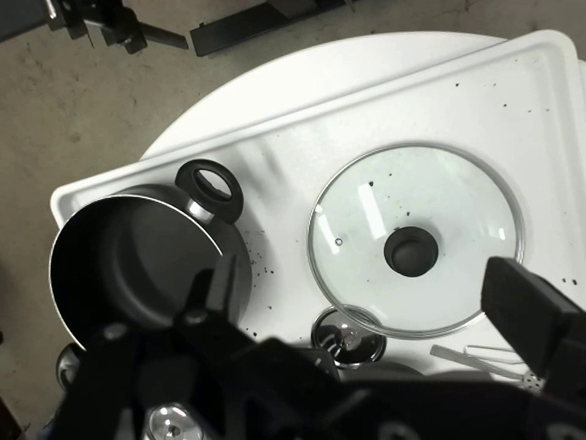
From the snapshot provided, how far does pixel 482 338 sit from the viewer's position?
578 millimetres

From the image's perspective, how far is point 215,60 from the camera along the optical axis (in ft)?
4.12

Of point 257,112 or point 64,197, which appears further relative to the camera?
point 64,197

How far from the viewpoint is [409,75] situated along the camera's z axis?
48.9cm

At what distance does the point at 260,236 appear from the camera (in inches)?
23.32

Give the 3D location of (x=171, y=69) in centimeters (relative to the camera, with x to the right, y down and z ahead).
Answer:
(-35.4, -43.6, 128.8)

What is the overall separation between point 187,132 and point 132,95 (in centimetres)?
87.9

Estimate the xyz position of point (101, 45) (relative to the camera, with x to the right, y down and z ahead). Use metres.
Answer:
(-0.567, -0.515, 1.301)

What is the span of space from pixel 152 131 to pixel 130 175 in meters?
0.84

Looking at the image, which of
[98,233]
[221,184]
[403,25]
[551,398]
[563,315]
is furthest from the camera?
[403,25]

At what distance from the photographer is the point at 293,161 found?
1.821ft

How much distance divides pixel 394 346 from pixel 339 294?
10.3 cm

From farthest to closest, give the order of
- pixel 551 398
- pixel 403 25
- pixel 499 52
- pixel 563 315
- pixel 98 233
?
pixel 403 25 → pixel 98 233 → pixel 499 52 → pixel 563 315 → pixel 551 398

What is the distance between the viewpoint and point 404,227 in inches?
20.33

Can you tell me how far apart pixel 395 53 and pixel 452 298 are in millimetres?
301

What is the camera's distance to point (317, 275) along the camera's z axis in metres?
0.59

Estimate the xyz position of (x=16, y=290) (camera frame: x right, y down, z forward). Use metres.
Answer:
(-1.044, 0.266, 1.648)

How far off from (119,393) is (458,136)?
0.49 metres

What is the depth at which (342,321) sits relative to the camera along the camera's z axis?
0.60 meters

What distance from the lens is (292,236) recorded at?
58.4 centimetres

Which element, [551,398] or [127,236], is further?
[127,236]

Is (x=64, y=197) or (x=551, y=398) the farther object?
(x=64, y=197)

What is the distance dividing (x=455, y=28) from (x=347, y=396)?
1212mm
